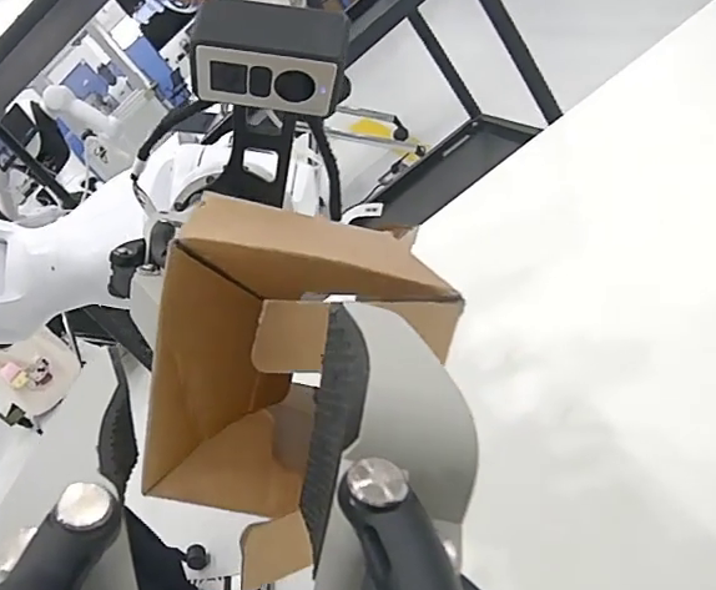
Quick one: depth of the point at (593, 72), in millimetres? 1997
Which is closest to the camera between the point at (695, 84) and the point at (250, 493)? point at (250, 493)
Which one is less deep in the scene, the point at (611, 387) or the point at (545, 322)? point at (611, 387)
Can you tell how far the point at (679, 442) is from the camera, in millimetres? 331
